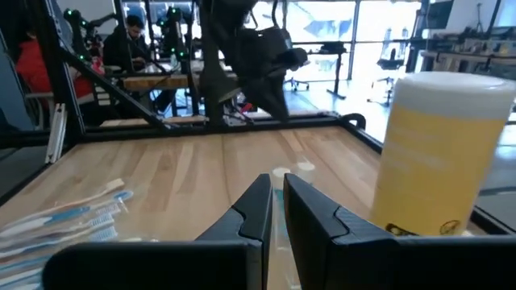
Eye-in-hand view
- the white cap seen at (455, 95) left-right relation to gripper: right
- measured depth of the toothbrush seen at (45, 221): 38.5cm
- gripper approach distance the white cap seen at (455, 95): 14.0cm
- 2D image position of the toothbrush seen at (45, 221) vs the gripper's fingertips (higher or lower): lower
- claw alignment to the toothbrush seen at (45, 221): 32.6cm left, then 19.0cm down
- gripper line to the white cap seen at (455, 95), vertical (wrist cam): 1.3cm up
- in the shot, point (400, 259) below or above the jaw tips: below
